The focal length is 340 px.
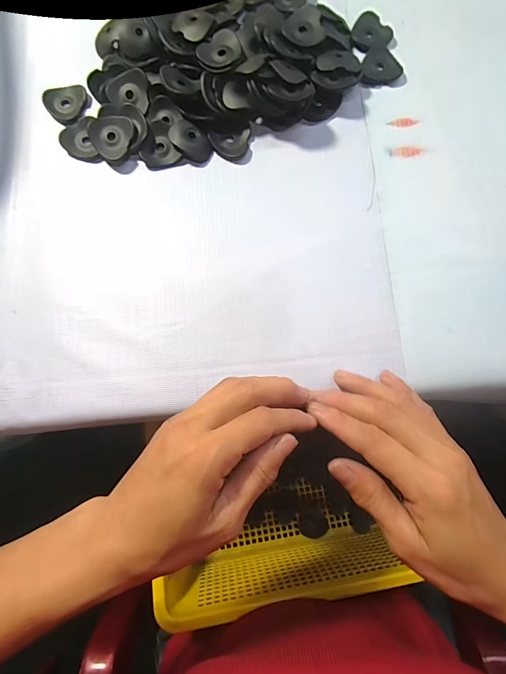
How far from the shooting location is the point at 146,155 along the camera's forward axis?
27.3cm

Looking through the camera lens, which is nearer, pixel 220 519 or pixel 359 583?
pixel 220 519

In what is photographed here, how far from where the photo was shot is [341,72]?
0.274 meters

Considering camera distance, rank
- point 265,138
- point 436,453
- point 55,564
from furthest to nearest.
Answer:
point 265,138 > point 436,453 > point 55,564

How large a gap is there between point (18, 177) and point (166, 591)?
0.381 metres

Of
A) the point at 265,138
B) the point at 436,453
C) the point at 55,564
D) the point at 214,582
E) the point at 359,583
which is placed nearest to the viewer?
the point at 55,564

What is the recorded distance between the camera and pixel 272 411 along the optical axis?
0.617 feet

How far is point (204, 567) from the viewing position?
0.389 meters

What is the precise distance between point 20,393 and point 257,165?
0.826ft

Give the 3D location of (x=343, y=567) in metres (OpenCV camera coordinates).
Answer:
(0.091, 0.234, 0.347)

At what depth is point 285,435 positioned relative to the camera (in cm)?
18.9

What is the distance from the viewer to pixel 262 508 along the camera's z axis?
42.5cm

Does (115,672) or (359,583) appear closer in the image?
(359,583)

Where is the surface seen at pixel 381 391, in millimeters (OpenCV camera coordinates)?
(83, 35, 220)

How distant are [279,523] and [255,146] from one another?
416 mm

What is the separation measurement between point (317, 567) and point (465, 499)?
0.243 meters

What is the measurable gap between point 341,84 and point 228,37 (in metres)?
0.099

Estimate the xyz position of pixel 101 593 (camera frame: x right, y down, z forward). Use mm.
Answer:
(-73, 124, 164)

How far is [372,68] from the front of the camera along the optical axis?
0.958 feet

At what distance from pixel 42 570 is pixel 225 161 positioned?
0.296 metres

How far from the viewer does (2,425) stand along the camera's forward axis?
0.242 metres

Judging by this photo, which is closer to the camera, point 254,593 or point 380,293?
point 380,293

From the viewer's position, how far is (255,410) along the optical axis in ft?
0.619
